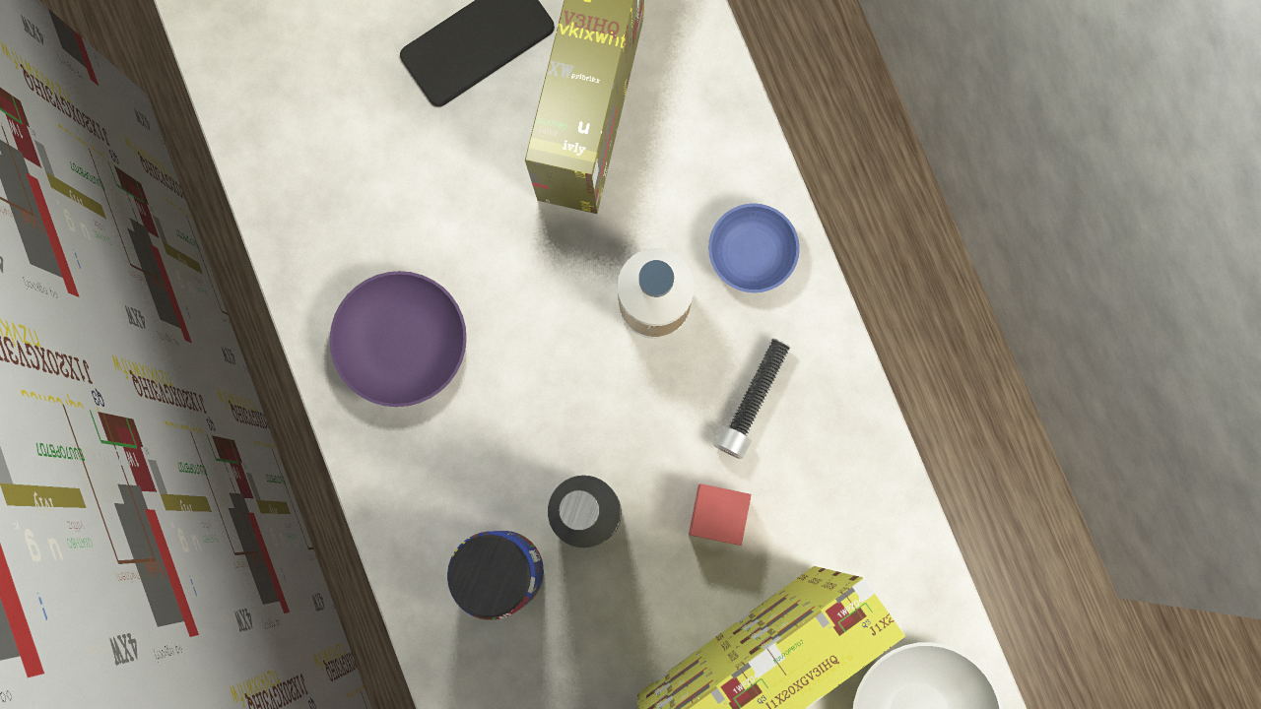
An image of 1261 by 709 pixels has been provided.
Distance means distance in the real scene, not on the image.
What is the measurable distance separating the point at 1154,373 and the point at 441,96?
820mm

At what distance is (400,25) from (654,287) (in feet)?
1.307

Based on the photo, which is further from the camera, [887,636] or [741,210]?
[741,210]

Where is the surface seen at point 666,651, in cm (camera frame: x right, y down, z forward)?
(3.3, 27.2, 128.8)

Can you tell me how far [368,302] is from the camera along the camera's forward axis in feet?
4.324

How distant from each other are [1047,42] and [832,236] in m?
0.591

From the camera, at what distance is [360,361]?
4.311ft

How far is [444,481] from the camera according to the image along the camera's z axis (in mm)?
1308

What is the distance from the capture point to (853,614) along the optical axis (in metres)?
1.007

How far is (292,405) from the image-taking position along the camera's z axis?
1.998 meters

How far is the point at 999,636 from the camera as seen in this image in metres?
1.953

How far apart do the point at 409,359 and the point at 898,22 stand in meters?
0.952

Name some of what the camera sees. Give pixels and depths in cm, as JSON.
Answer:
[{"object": "block", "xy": [719, 514], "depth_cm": 125.6}, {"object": "jar", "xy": [495, 574], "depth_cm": 116.6}]

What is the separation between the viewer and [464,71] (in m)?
1.347

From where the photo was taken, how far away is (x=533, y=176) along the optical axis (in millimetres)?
1244

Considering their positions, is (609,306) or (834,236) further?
(834,236)

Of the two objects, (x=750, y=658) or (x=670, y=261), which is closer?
(x=750, y=658)

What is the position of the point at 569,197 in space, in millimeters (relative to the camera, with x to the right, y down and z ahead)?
(-56, -145, 1292)
